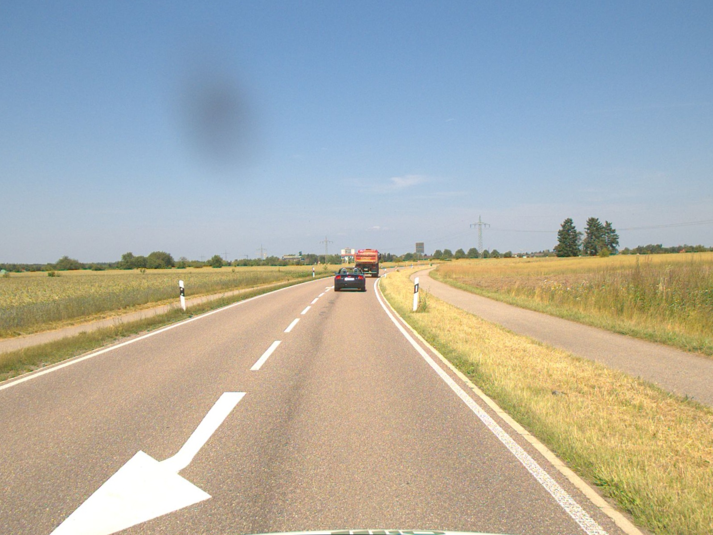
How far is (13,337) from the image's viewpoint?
72.9 ft

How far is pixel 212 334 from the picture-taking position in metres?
15.6

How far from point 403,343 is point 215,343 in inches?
145

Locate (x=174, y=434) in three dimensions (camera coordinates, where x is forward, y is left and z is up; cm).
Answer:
(641, 163, -142)

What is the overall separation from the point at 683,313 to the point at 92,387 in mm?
15007

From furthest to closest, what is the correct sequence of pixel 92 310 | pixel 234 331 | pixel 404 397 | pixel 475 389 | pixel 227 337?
pixel 92 310 > pixel 234 331 > pixel 227 337 > pixel 475 389 > pixel 404 397

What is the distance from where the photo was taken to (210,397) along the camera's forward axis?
8328mm

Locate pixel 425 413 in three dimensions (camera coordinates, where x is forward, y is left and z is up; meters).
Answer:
(7.45, -0.71, -1.44)

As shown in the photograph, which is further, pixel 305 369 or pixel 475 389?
pixel 305 369

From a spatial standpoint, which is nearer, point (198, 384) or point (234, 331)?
point (198, 384)

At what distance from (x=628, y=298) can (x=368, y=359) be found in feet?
43.1

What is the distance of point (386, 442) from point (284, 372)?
4093mm

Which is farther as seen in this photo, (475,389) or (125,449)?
(475,389)

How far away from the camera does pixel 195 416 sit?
7.17 m

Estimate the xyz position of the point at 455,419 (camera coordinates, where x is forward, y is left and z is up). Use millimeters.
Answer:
(7162, -985, -1436)

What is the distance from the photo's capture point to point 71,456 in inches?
224

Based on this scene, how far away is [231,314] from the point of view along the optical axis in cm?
2159

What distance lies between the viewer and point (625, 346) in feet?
52.8

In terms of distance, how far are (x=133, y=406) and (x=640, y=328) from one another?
14.4 metres

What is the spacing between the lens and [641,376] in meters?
10.7

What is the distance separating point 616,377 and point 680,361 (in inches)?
157

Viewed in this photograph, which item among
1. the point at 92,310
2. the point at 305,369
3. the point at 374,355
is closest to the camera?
the point at 305,369

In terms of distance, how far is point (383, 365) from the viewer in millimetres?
10906
